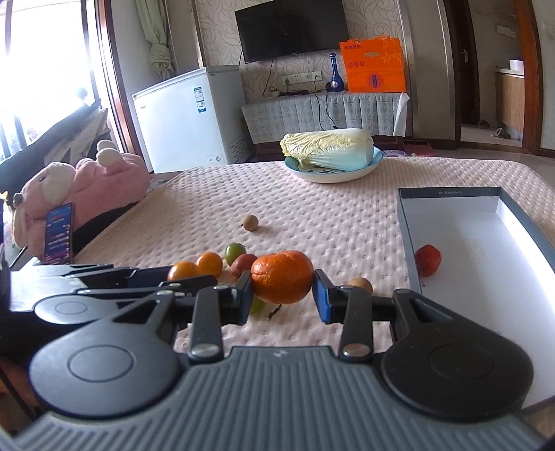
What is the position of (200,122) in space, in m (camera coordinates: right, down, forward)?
(-0.610, -0.684, 1.789)

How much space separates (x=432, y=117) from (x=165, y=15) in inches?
107.58

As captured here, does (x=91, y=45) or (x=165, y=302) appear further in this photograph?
(x=91, y=45)

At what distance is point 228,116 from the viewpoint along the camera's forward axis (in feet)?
6.143

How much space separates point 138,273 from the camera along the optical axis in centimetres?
18.5

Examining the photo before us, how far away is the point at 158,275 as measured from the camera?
0.655 feet

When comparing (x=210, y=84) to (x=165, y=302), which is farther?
(x=210, y=84)

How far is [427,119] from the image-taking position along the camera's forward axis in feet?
5.839

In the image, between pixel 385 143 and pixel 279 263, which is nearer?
pixel 279 263

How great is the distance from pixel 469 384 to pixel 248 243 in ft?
1.079

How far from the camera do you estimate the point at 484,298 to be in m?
0.183

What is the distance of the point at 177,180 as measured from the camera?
0.645m

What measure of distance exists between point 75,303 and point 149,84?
8.822ft

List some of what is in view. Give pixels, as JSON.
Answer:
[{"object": "small tan fruit", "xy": [361, 285]}]

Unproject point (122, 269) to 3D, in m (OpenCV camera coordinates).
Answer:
(-0.130, 0.046, 0.178)

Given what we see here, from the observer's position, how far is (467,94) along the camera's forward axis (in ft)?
7.864

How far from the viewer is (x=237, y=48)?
1980 mm

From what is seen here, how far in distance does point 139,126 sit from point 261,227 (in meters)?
2.257
